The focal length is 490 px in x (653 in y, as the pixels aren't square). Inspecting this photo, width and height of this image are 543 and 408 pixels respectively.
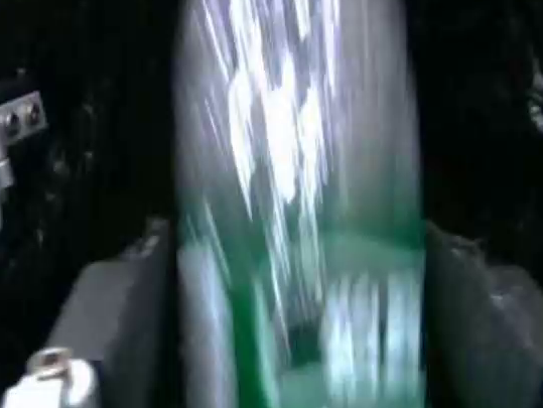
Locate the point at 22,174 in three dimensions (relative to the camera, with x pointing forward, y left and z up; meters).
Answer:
(0.167, 0.086, 0.007)

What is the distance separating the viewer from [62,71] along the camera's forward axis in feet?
0.587

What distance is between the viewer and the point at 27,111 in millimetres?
161

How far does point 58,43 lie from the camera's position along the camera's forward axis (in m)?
0.178

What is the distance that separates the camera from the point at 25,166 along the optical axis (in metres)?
0.167

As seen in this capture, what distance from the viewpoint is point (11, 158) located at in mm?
164

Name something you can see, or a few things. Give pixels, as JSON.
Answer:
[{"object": "bottle", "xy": [300, 249]}]

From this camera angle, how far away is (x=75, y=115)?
0.594 feet

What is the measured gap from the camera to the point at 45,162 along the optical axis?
17.3cm

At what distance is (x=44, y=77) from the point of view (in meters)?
0.175
